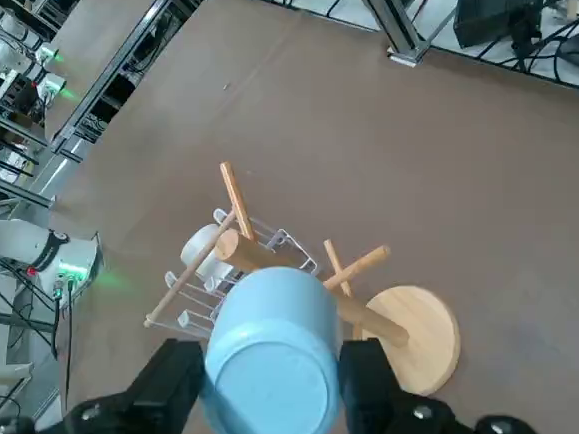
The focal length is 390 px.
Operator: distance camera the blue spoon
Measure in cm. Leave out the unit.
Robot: no blue spoon in this image
